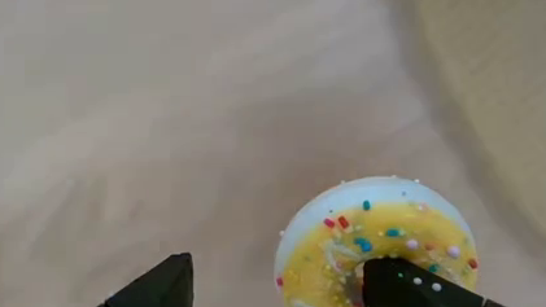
the small yellow donut at pixel 324,268/point 406,286 farther from lens:
small yellow donut at pixel 324,268
point 310,299/point 248,213 farther from lens:
point 248,213
lens-to-point 501,157 distance (cm):
13.4
range to point 520,90 (cm):
13.3
d(point 310,299, the small yellow donut at pixel 324,268) (cm):
1.0
